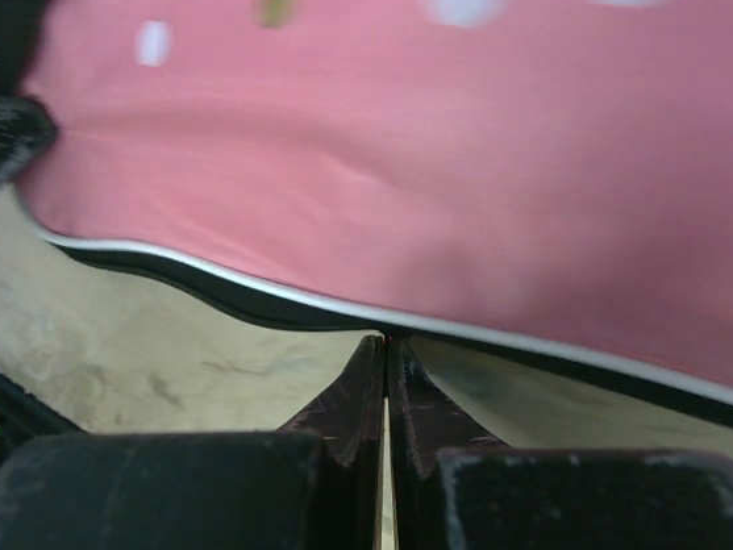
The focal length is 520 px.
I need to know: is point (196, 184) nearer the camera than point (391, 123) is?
no
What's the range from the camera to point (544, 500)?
Depth: 3.0 centimeters.
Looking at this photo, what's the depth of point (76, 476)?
I'd estimate 3.3 centimeters.
